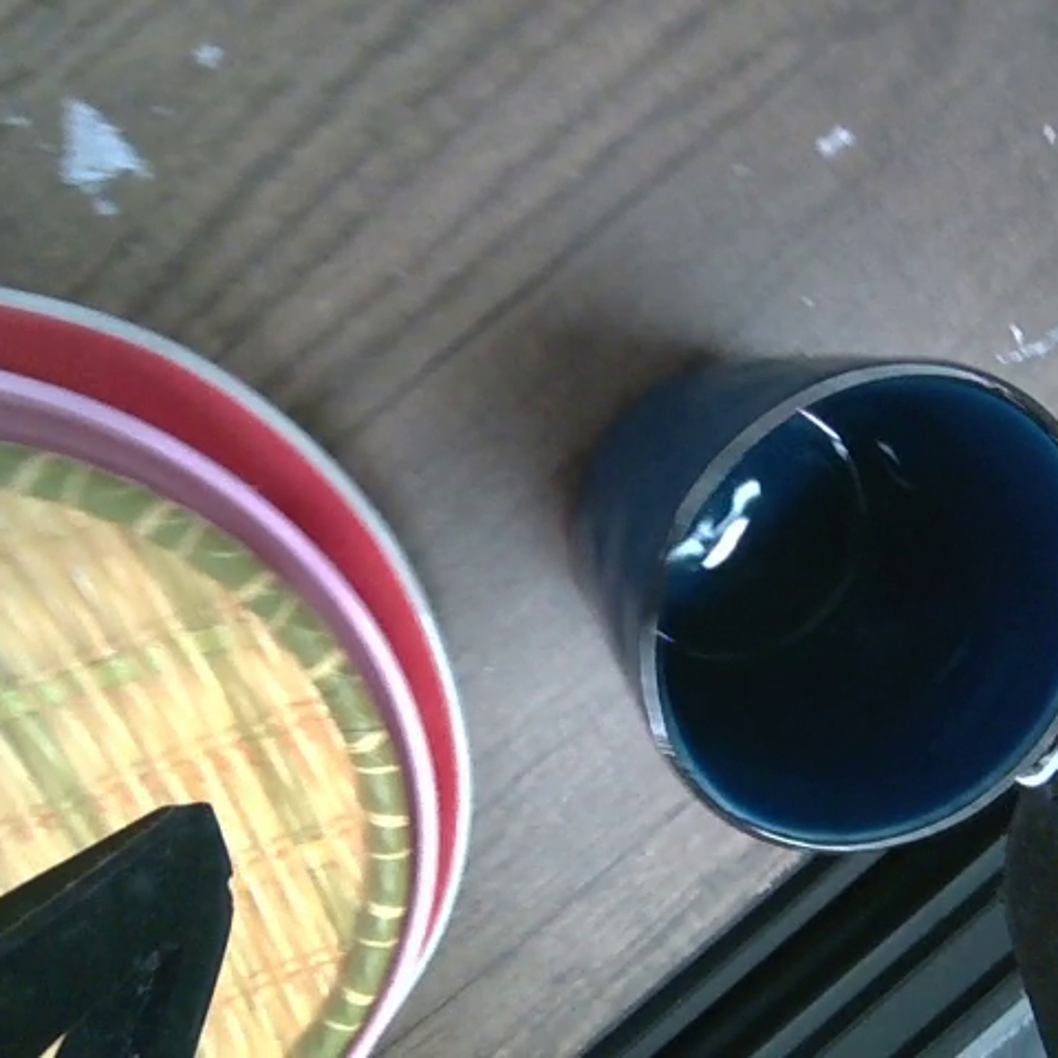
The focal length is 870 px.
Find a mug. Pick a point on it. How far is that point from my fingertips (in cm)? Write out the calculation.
Where the fingertips would meet: pixel (616, 851), depth ≈ 9.5 cm
Mug: pixel (845, 556), depth ≈ 22.5 cm
Forward = object depth − fingertip depth = 22.5 − 9.5 = 13.0 cm
Right of the fingertips ≈ 6.0 cm
Down from the fingertips ≈ -2.9 cm
Straight-line distance = √(forward² + right² + down²) = √(13.0² + 6.0² + (-2.9)²) = 14.6 cm
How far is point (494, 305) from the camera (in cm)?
20.5
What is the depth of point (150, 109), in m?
0.181
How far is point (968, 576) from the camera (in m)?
0.185
